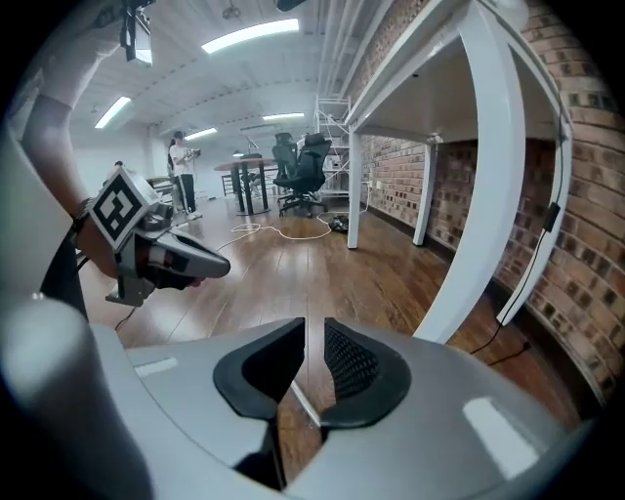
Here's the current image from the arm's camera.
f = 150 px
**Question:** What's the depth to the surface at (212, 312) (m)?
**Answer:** Approx. 0.478 m

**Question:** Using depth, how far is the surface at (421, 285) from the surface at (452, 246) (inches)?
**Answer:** Approx. 14.8 in

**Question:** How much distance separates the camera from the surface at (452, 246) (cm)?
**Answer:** Approx. 67.2 cm

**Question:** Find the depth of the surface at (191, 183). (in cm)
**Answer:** Approx. 205.5 cm

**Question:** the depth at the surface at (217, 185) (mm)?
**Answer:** Approx. 5221 mm

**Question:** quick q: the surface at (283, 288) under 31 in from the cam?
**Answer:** Yep

